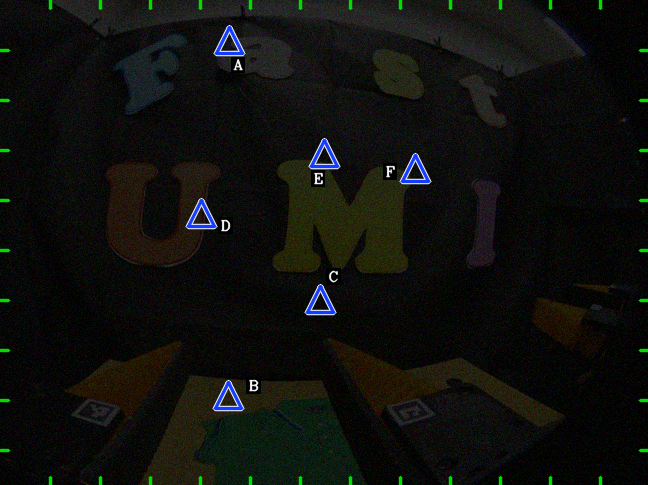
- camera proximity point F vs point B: point B
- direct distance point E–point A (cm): 53.5
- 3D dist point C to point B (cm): 32.9
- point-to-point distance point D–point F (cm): 56.0
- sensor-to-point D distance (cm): 54.7
